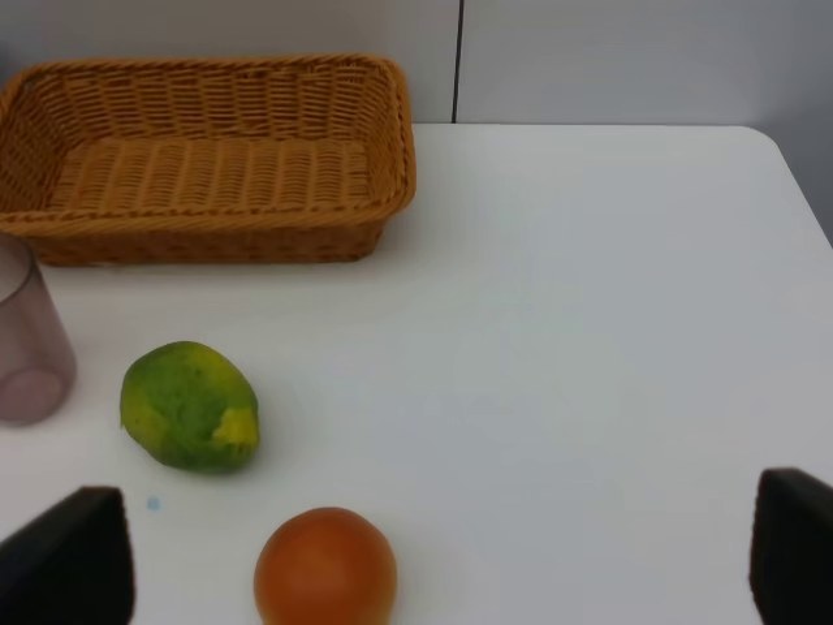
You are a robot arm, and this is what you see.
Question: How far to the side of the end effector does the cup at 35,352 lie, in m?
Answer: left 0.206 m

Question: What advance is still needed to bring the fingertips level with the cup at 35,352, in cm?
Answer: 28.6 cm

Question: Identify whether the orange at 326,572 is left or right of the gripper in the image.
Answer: left

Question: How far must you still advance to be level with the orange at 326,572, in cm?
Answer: 17.2 cm

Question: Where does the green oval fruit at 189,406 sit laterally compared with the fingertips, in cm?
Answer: left 11.6 cm

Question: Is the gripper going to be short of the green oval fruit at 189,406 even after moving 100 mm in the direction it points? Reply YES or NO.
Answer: YES

